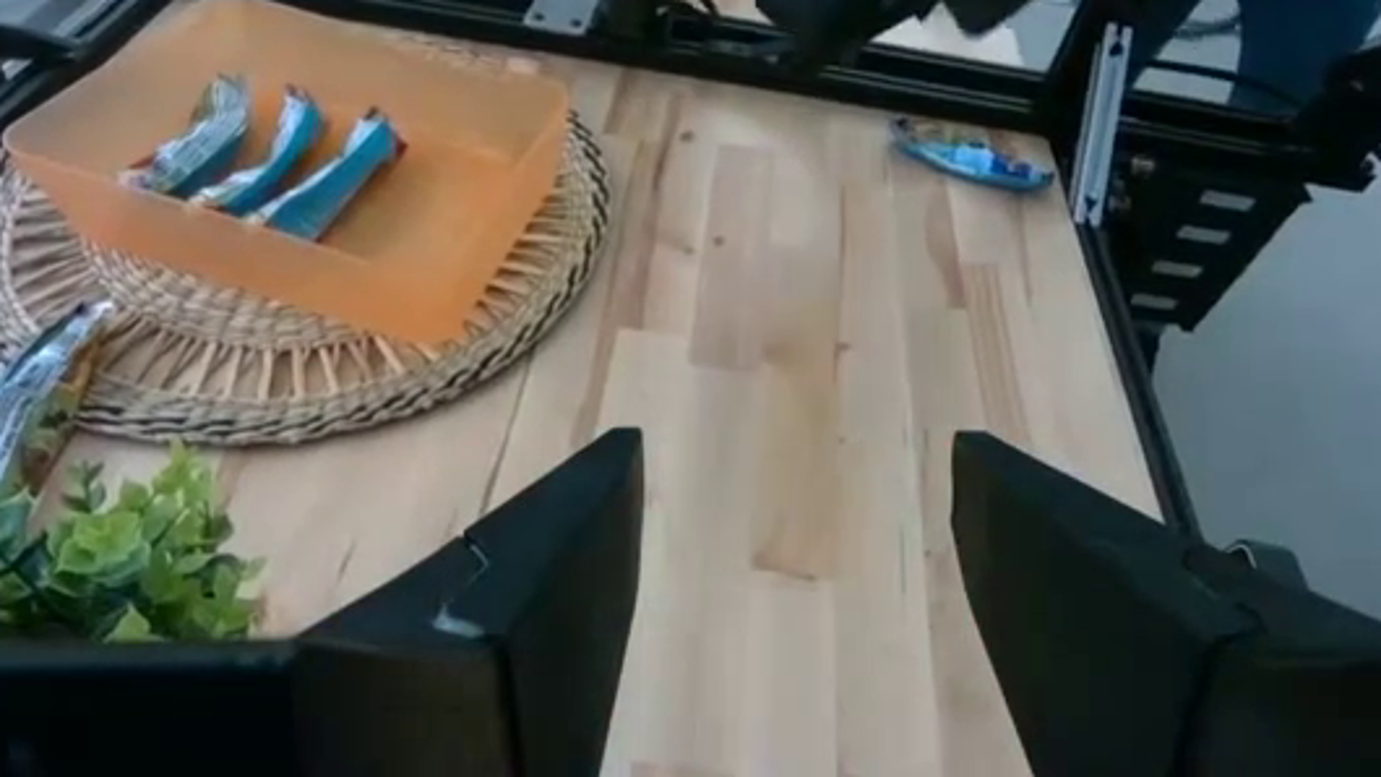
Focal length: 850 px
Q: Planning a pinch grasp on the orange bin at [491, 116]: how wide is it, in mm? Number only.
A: 266
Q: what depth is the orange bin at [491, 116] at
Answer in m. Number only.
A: 0.568
